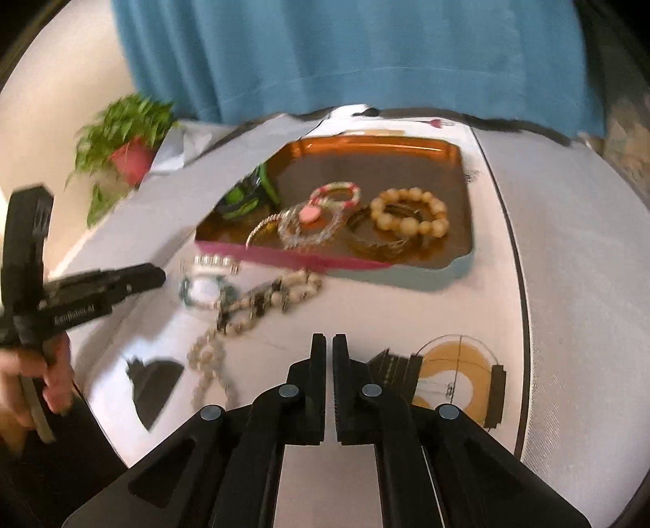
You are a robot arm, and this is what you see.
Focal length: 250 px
real distance the surface at <241, 234> to the surface at <235, 241>: 0.009 meters.
estimated depth of the surface at <501, 237>: 0.163 meters.
Euclidean distance the surface at <260, 332> to the surface at <513, 214>: 0.236 meters.
the surface at <419, 403> / the surface at <125, 239> distance: 0.465 meters.
closest between the surface at <260, 332> and the surface at <513, 214>: The surface at <260, 332>.
the surface at <419, 403> z distance from camera: 0.105 meters.
